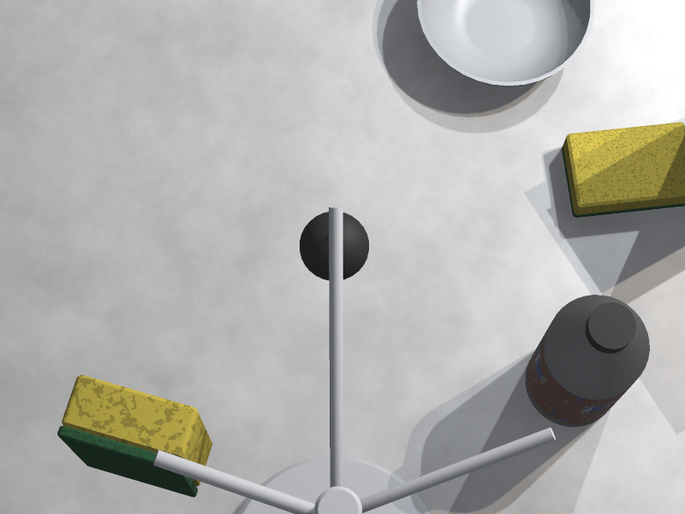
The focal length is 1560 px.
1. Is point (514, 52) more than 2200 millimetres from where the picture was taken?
no
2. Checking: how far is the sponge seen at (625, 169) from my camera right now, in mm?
approx. 1152 millimetres
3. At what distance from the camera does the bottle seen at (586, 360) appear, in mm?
approx. 996 millimetres
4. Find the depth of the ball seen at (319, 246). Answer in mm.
approx. 868 millimetres
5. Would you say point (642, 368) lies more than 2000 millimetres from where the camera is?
no
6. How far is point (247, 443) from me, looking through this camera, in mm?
approx. 1119 millimetres
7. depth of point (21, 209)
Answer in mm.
approx. 1167 millimetres
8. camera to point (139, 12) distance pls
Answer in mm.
approx. 1213 millimetres
